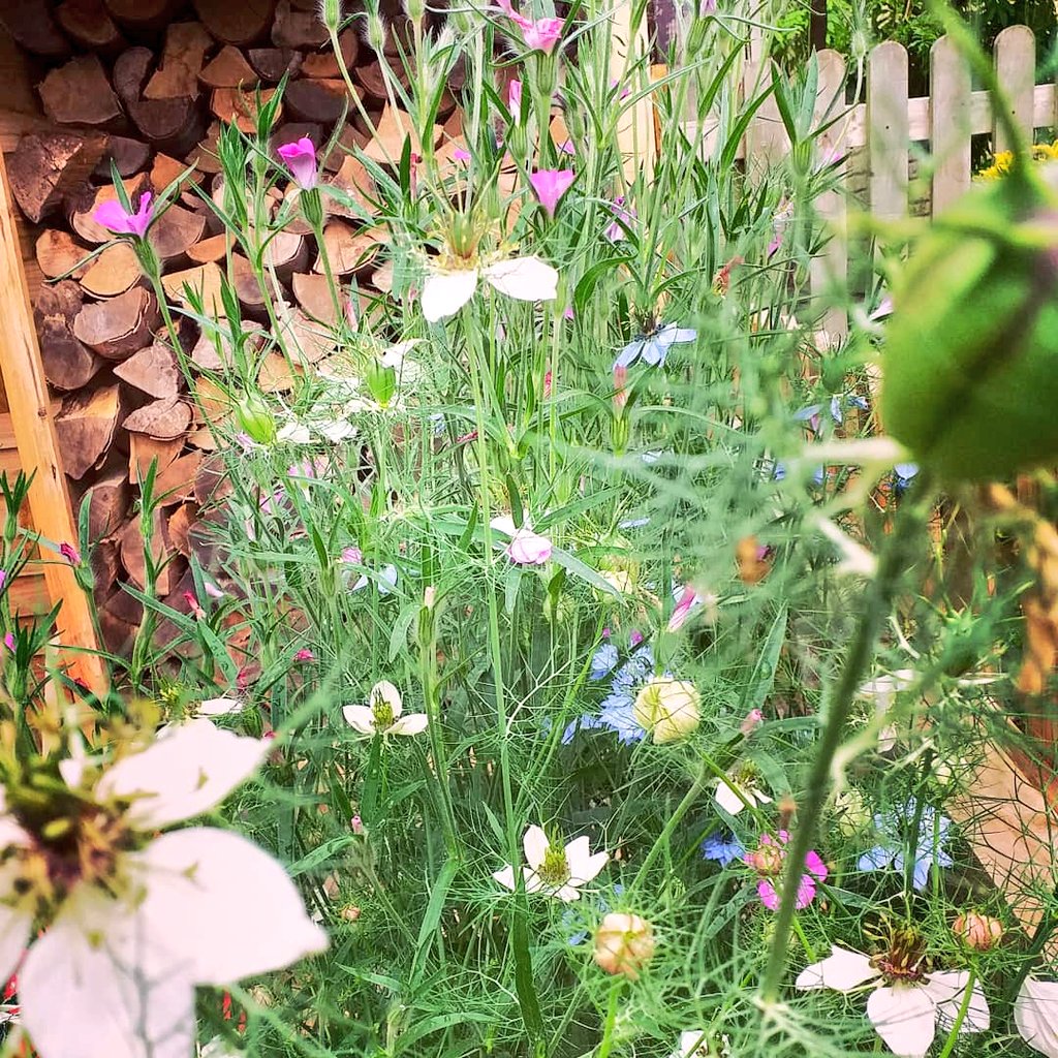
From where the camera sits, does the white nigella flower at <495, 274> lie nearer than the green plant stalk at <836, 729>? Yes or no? No.
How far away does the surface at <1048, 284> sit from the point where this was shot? ~24.7 centimeters.
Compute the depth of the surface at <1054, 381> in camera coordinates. ~24.6 centimeters.
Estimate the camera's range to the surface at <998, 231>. ~24.5 centimeters.
